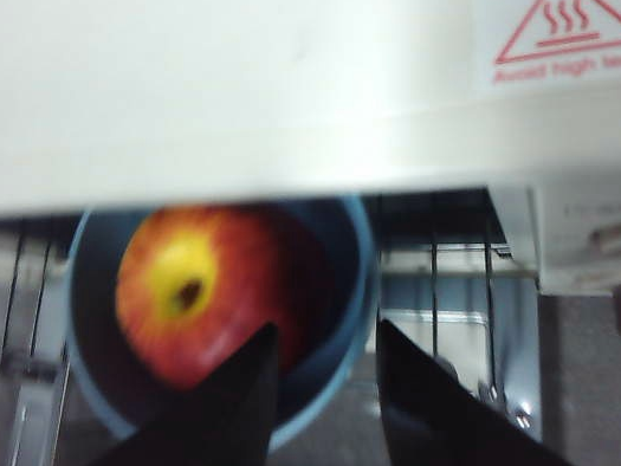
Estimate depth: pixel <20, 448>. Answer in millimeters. 365 mm.
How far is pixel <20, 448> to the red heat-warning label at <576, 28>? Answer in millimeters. 407 mm.
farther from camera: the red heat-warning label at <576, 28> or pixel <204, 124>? Pixel <204, 124>.
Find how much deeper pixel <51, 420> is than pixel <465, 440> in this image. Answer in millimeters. 285 mm.
